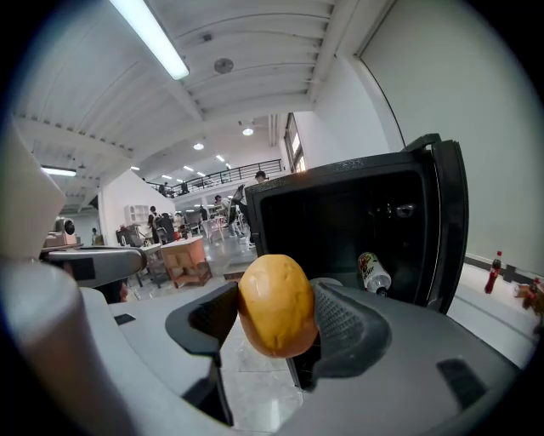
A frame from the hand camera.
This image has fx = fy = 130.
farther from viewpoint the spot at pixel (335,166) vs the spot at pixel (353,244): the spot at pixel (353,244)
can pixel: (372,272)
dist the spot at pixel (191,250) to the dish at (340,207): dish not found
range to the spot at pixel (199,253): 7 ft
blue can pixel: blue can not visible
